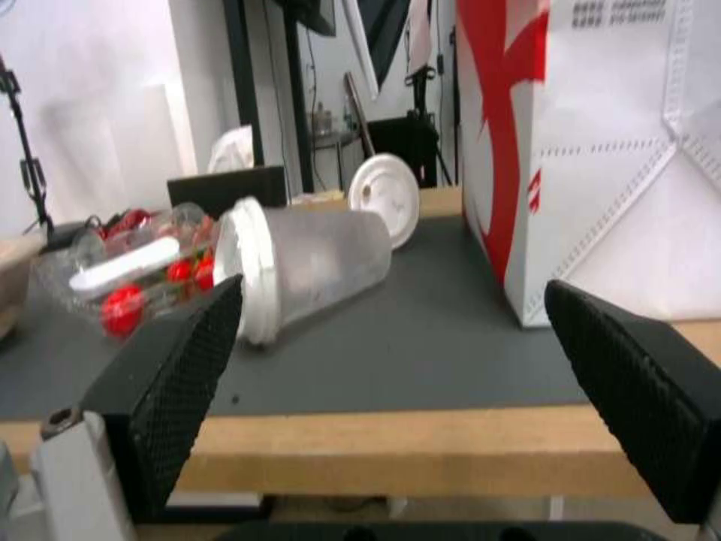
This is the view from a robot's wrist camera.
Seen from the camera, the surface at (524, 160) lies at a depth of 24.7 centimetres.
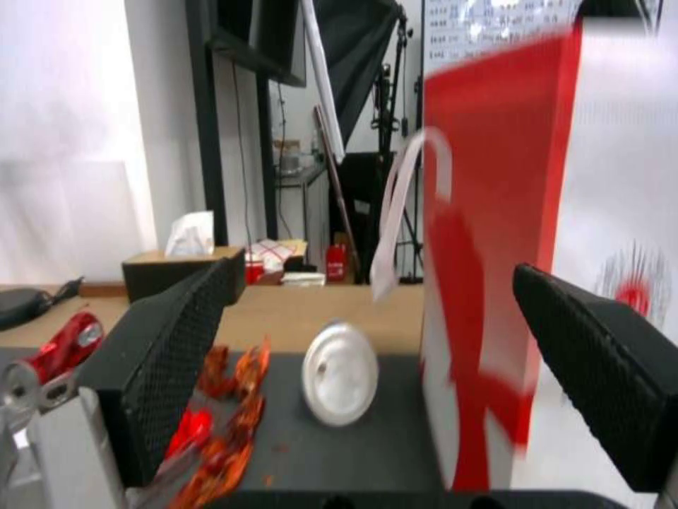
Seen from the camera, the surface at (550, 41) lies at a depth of 14.4 centimetres.
